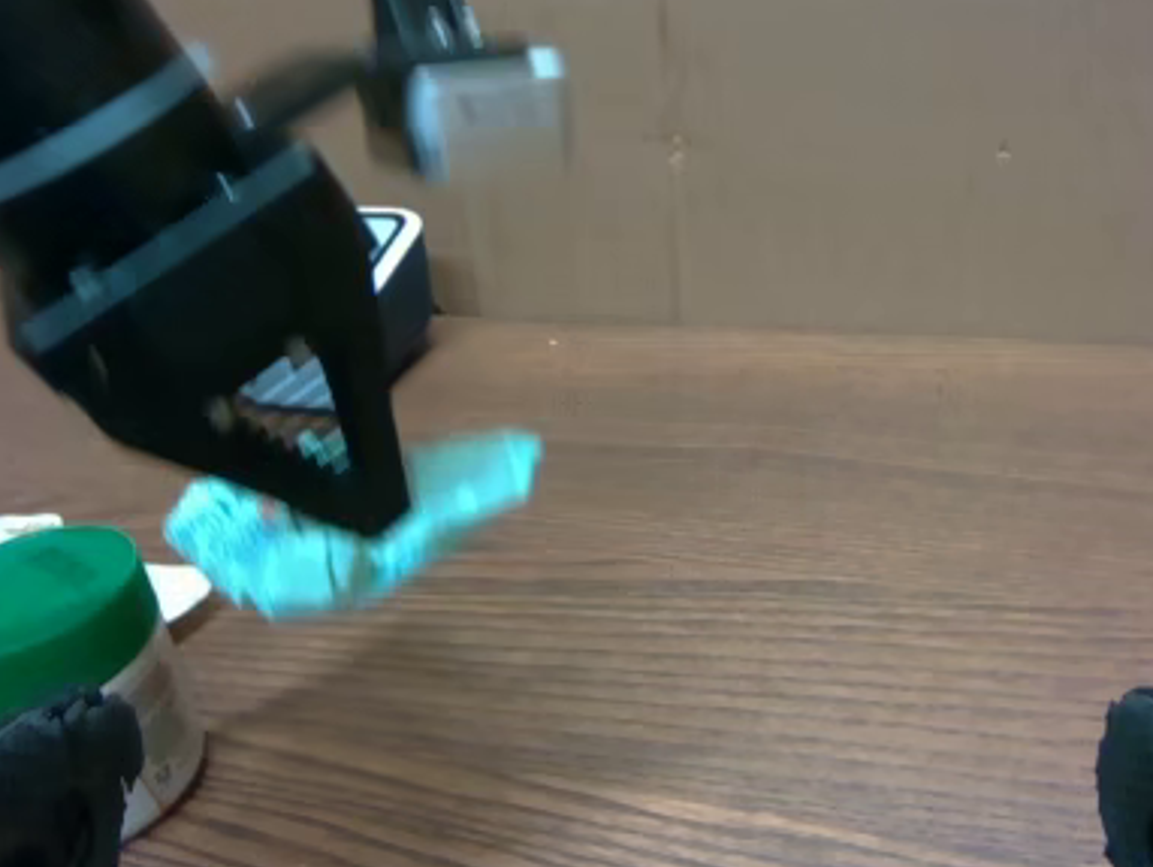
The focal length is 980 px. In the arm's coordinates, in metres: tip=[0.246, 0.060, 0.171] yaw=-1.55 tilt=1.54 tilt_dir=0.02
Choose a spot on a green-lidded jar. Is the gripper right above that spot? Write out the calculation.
Green-lidded jar: pixel (34, 623)
Going straight down, the gripper lands: below the image
Gap right in the image ≈ -0.179 m
Gap up in the image ≈ 0.148 m
Image right, in the arm's axes = (cos(yaw), sin(yaw)) = (cos(-1.55), sin(-1.55)) = (0.021, -1.000)
Image up, in the arm's axes = (-sin(yaw), cos(yaw)) = (1.000, 0.021)
Move = gap right × image right + gap up × image up = -0.179 × (0.021, -1.000) + 0.148 × (1.000, 0.021) = (0.144, 0.182) m
New position = tip + move = (0.246, 0.060) + (0.144, 0.182) = (0.390, 0.242) m
Length of the move = √(0.144² + 0.182²) = 0.232 m
Lined up (within 0.02 m)? 0.232 ≥ 0.02, so no
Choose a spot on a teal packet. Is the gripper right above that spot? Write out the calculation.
Teal packet: pixel (285, 563)
Going straight down, the gripper lands: below the image
Gap right in the image ≈ -0.101 m
Gap up in the image ≈ 0.145 m
Image right, in the arm's axes = (cos(yaw), sin(yaw)) = (cos(-1.55), sin(-1.55)) = (0.021, -1.000)
Image up, in the arm's axes = (-sin(yaw), cos(yaw)) = (1.000, 0.021)
Move = gap right × image right + gap up × image up = -0.101 × (0.021, -1.000) + 0.145 × (1.000, 0.021) = (0.143, 0.104) m
New position = tip + move = (0.246, 0.060) + (0.143, 0.104) = (0.389, 0.164) m
Length of the move = √(0.143² + 0.104²) = 0.177 m
Lined up (within 0.02 m)? 0.177 ≥ 0.02, so no
